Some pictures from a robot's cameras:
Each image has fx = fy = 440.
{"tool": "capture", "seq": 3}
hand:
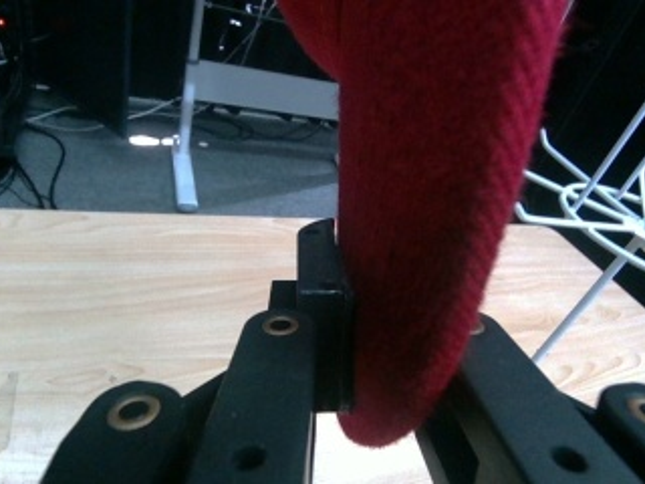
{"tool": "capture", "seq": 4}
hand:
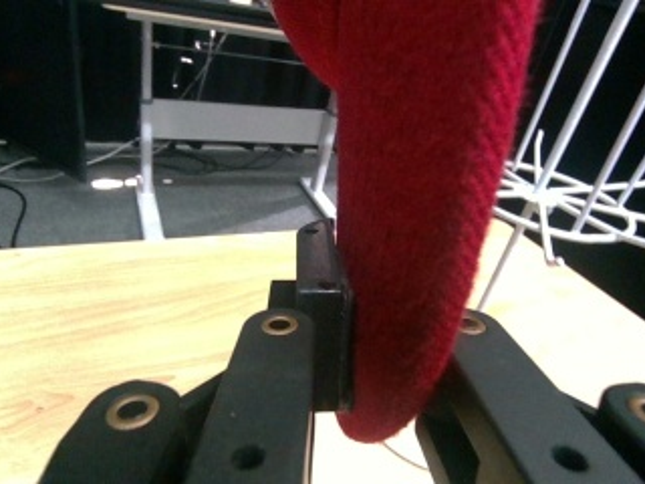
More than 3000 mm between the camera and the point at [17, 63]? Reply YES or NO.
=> NO.
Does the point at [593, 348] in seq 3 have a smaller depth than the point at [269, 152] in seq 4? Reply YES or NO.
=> YES.
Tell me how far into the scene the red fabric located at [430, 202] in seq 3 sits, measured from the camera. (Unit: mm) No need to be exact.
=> 60 mm.
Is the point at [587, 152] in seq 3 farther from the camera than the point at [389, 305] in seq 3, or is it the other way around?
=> The point at [587, 152] in seq 3.
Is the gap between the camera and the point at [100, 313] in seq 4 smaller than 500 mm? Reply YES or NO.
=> YES.
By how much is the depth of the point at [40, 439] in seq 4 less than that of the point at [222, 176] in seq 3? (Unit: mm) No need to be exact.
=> 1372 mm.
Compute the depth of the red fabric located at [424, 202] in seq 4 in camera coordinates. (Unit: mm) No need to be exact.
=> 61 mm.
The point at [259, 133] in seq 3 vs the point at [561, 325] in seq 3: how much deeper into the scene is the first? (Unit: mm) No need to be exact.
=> 1724 mm.
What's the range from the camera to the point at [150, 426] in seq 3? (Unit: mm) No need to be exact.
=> 53 mm.
